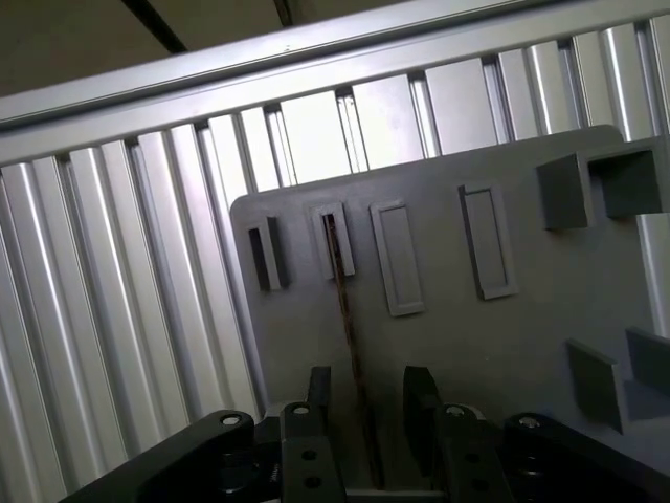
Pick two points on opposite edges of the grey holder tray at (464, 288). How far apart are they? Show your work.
True span ≈ 20.8 cm
Edges: (252, 322), (647, 298)
Span in the image = √((647 − 252)² + (322 − 298)²) = 396 px
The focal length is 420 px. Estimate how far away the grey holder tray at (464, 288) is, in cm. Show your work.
Depth = focal length × true span / span in the image = 420 × 20.8 / 396 = 22.1 cm
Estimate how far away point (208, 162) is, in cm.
22.7
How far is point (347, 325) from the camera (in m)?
0.212
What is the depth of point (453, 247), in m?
0.213
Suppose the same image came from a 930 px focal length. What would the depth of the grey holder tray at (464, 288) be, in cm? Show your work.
Depth = focal length × true span / span in the image = 930 × 20.8 / 396 = 48.8 cm
